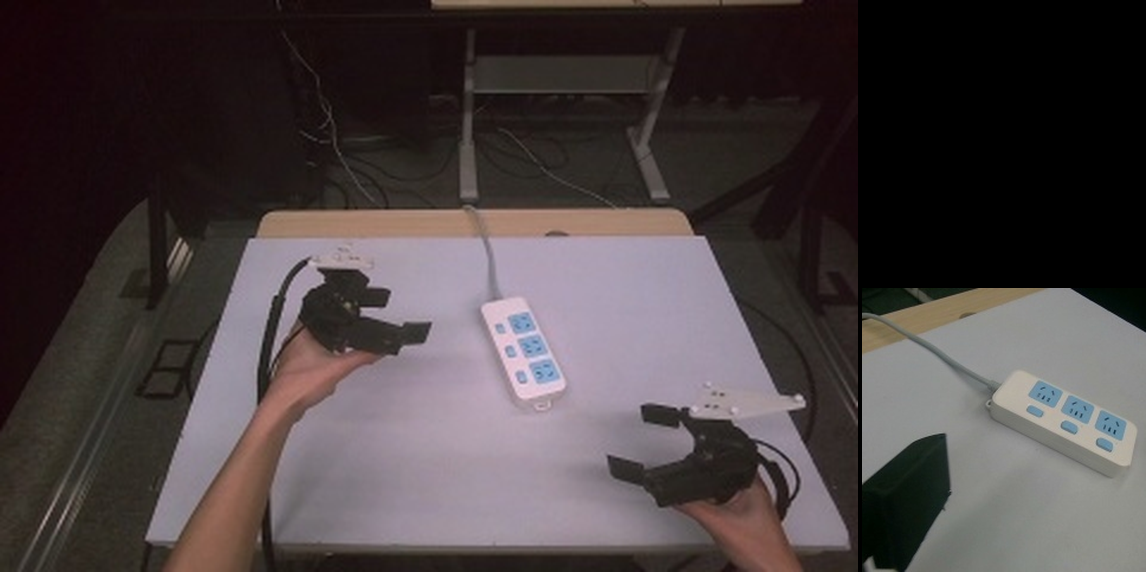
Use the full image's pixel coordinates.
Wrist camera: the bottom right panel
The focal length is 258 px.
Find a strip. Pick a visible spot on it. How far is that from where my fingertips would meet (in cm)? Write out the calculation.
Where the fingertips would meet: at (1051, 447), depth ≈ 11.4 cm
Strip: at (1066, 418), depth ≈ 28.8 cm
Forward = object depth - fingertip depth = 28.8 - 11.4 = 17.4 cm
Right of the fingertips ≈ 3.1 cm
Down from the fingertips ≈ -2.0 cm
Straight-line distance = √(forward² + right² + down²) = √(17.4² + 3.1² + (-2.0)²) = 17.8 cm
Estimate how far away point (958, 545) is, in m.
0.218
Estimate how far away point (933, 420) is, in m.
0.288
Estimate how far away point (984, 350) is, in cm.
38.0
